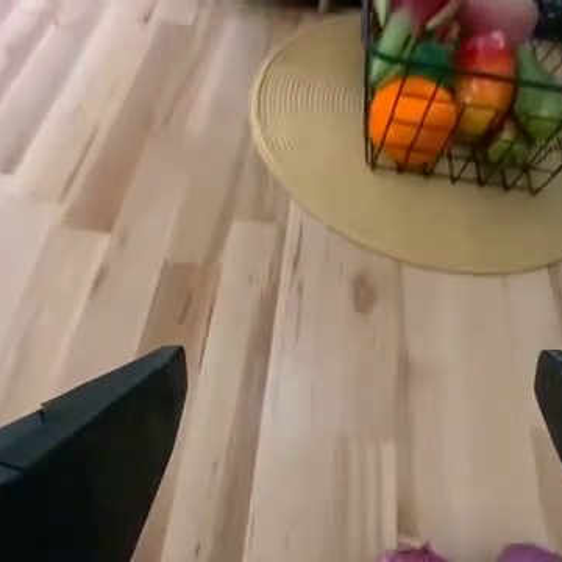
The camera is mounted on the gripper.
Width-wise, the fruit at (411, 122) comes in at 72 millimeters.
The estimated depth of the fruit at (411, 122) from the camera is 400 millimeters.
